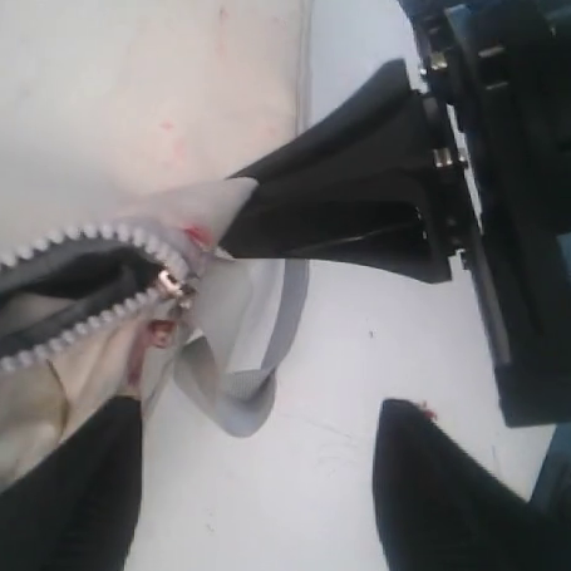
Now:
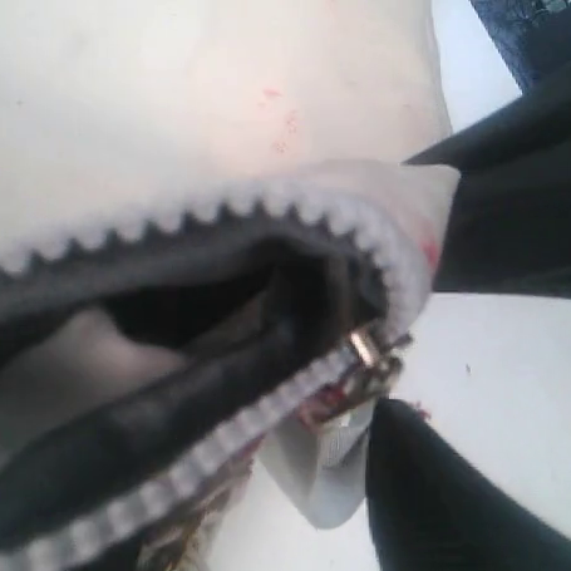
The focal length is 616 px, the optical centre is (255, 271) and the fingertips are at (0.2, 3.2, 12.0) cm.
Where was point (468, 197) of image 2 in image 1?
[265, 196]
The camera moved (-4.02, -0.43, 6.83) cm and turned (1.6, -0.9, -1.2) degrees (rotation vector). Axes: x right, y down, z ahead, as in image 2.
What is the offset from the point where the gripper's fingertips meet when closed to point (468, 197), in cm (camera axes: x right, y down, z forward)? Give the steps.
Same point in image 1: (265, 196)
Lens distortion: small
Without the rotation = (265, 196) rotated by (-1.6, 0.9, 1.2) degrees = (276, 214)
Shift in x = 276 − 468 = -192 px
Pixels from centre = 276 − 255 = 21 px
Depth = (focal length × move right − pixels from centre × move ahead) / shift = (616 × (-4.02) − 21 × 6.83) / (-192) = (-2476.32 − 143.43) / (-192) = -2619.75 / (-192) = 13.6 cm
Right of the camera = (x − centre x) × depth / focal length = (468 − 255) × 13.6 / 616 = 4.7 cm
Down from the camera = (y − centre y) × depth / focal length = (197 − 271) × 13.6 / 616 = -1.6 cm
Offset = (right, down, depth) − fingertips = (4.7, -1.6, 13.6) − (0.2, 3.2, 12.0) = (4.5, -4.8, 1.6) cm
Between the fingers? no
